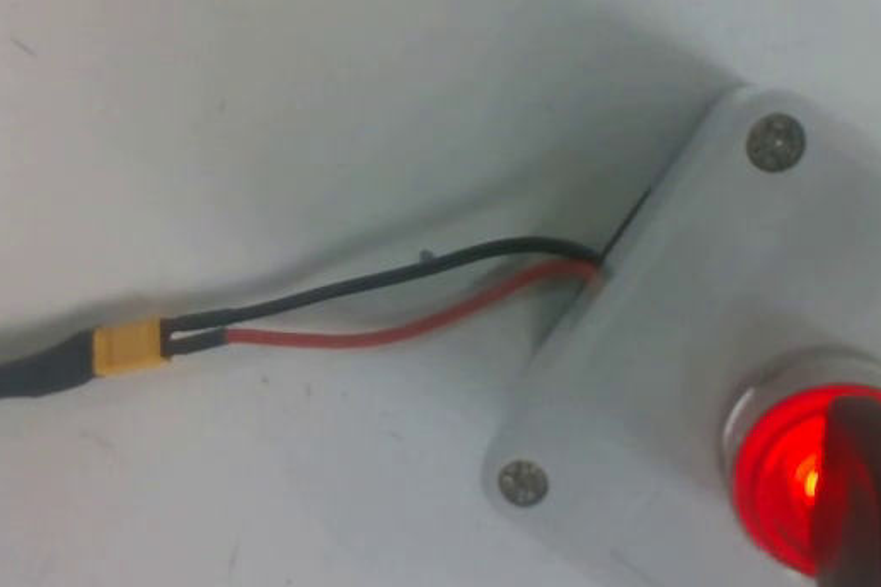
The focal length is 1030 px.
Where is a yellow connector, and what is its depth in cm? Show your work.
Location: (126, 348)
Endpoints: (94, 354), (161, 342)
Size in the image = sqrt((161 - 94)^2 + (354 - 342)^2) = 68 px
True size: about 1.5 cm
Depth = focal length * true size / size in the image = 1030 * 1.5 / 68 = 22.7 cm
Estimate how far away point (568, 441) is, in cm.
14.2
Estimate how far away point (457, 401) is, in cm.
21.5
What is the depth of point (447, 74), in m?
0.202
